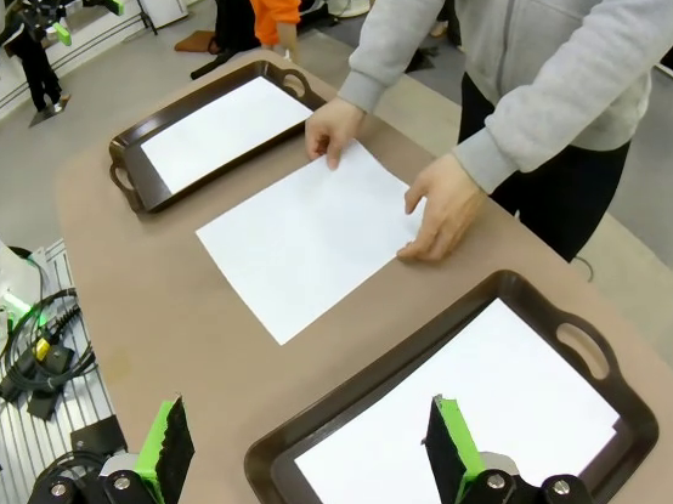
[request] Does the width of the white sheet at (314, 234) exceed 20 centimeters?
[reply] yep
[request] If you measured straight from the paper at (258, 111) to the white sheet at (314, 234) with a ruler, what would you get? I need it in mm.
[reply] distance from the paper at (258, 111) to the white sheet at (314, 234) is roughly 342 millimeters
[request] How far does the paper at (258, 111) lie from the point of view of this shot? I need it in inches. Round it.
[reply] The camera sees the paper at (258, 111) at a depth of 32 inches.
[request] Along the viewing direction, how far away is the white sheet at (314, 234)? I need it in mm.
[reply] Along the camera's viewing axis, the white sheet at (314, 234) is 616 millimeters out.
